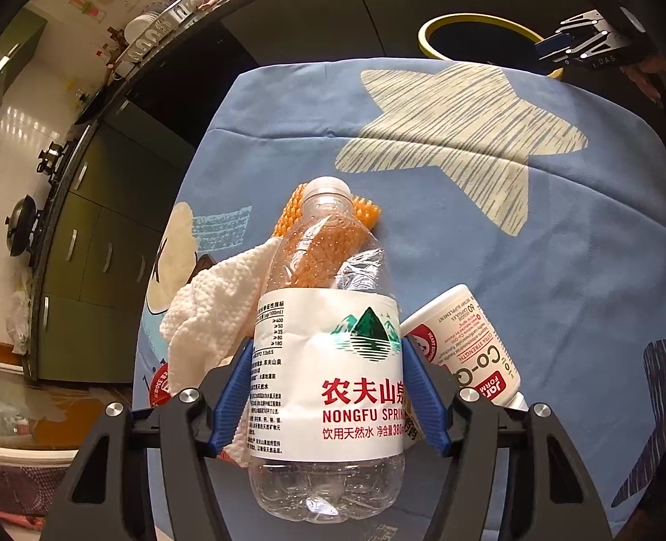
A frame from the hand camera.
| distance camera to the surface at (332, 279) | 0.11 metres |
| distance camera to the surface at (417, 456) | 0.14 metres |
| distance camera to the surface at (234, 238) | 0.23 metres |
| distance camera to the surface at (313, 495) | 0.07 metres |
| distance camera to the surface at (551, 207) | 0.14 metres |
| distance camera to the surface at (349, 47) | 0.60 metres |
